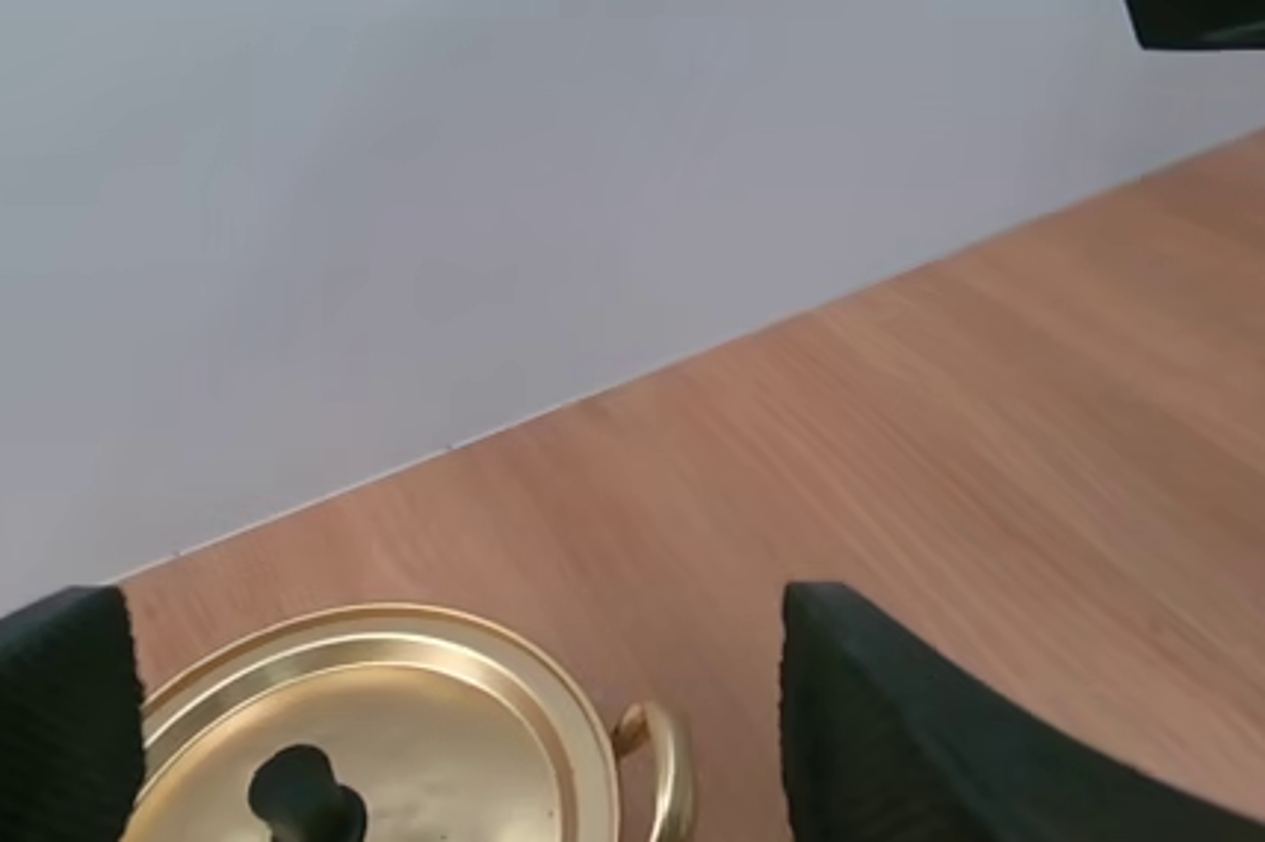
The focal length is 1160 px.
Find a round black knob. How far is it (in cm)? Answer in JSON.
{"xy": [317, 819], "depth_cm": 29.9}
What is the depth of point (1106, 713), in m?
0.39
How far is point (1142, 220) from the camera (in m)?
0.64
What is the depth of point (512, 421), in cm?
57.4
